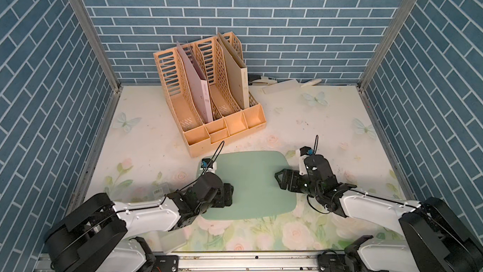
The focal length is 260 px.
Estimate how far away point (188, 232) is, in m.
0.821
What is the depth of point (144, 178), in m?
0.934
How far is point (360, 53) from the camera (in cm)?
113.4
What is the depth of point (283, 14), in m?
0.994
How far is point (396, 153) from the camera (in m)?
1.048
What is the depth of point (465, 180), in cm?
73.2
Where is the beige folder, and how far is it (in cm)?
(239, 73), 88.0 cm
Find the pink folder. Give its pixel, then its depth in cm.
(199, 84), 83.1 cm
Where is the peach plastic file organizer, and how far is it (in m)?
(205, 81), 0.824 m
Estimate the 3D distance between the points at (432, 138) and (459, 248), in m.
0.517
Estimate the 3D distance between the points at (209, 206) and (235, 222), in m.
0.150
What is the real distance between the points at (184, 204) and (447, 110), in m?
0.823
